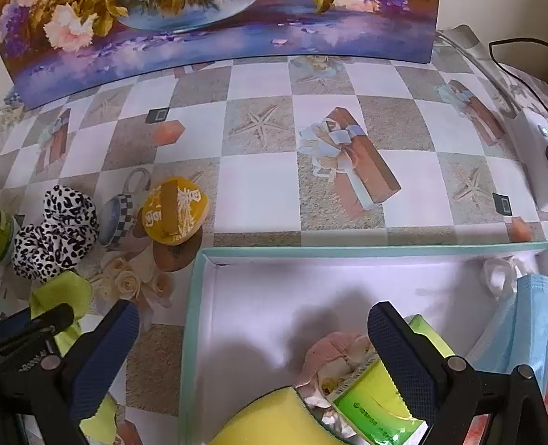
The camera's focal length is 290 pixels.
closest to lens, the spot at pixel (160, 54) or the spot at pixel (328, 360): the spot at pixel (328, 360)
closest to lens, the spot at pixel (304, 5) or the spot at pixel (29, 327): the spot at pixel (29, 327)
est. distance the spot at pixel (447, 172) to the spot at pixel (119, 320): 252 mm
